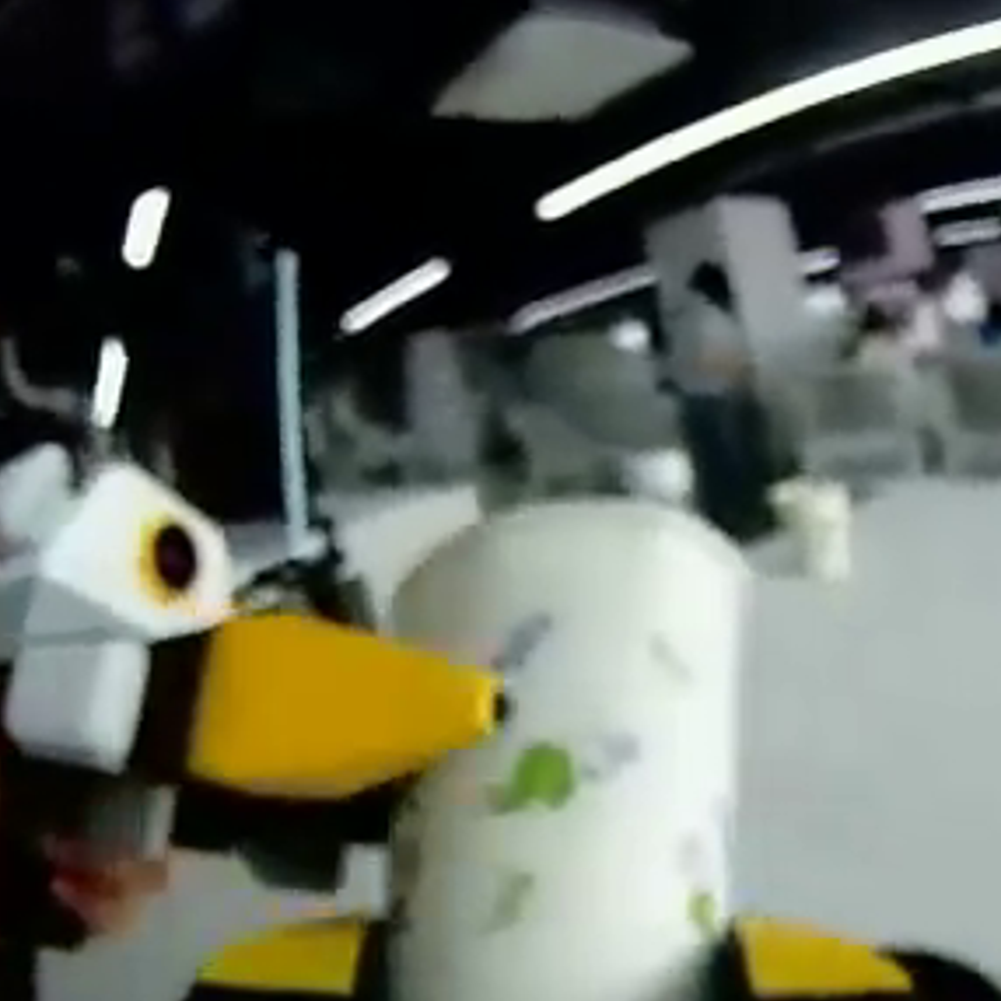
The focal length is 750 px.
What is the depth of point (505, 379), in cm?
578.5
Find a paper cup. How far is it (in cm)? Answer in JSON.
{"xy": [561, 852], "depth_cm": 9.3}
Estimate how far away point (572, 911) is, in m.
0.088
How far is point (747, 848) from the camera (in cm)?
33.1
